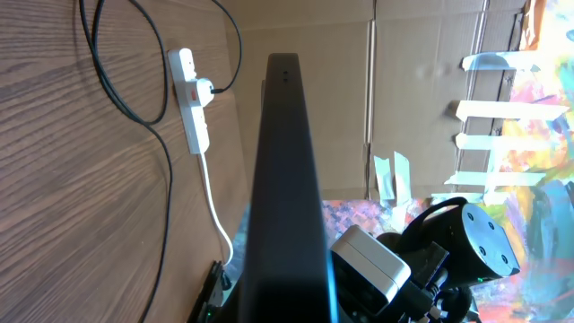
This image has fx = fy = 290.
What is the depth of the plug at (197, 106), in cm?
57.4
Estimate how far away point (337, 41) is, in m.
0.88
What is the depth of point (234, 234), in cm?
88.9
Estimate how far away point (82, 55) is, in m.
0.33
